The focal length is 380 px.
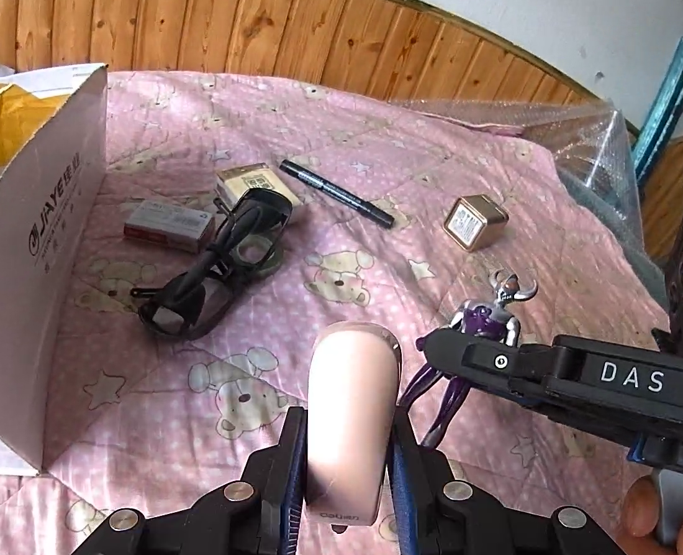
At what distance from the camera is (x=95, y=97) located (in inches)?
9.49

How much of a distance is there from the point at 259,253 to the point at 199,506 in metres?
0.229

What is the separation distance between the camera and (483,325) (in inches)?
6.66

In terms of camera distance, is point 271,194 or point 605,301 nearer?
point 271,194

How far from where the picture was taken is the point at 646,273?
0.585 m

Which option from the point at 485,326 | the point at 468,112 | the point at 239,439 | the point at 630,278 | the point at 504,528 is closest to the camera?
the point at 504,528

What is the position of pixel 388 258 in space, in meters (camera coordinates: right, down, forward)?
(0.043, -0.018, 0.349)

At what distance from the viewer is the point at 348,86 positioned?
0.687 m

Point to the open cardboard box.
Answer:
(32, 255)

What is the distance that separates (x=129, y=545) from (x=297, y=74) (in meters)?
0.746

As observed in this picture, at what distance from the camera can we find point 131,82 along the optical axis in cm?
52.1

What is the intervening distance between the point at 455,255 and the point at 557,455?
0.222m

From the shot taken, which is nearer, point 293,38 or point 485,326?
point 485,326

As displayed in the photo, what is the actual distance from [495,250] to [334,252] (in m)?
0.209

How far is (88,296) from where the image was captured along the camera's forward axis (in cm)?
23.2

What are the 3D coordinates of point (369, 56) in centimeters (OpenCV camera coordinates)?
(5.2, -42.5, 64.7)

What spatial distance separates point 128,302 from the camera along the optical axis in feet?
0.785

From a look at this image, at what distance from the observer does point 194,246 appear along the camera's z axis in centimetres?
28.5
